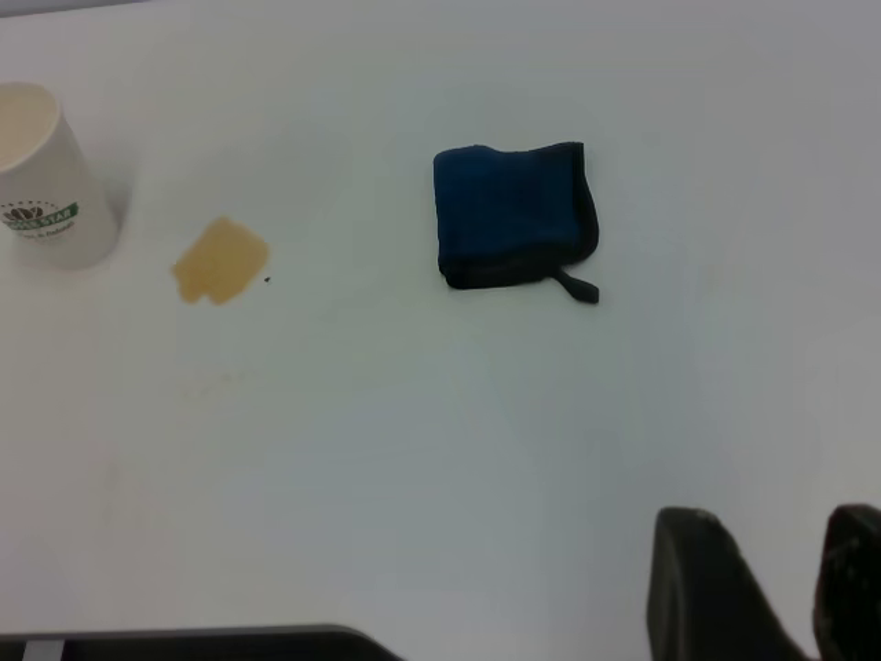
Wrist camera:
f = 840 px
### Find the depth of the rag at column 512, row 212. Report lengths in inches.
~23.0 in

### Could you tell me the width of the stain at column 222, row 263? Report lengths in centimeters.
~7.1 cm

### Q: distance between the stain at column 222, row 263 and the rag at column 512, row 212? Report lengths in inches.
~8.3 in

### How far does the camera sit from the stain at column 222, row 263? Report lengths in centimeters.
~60.3 cm

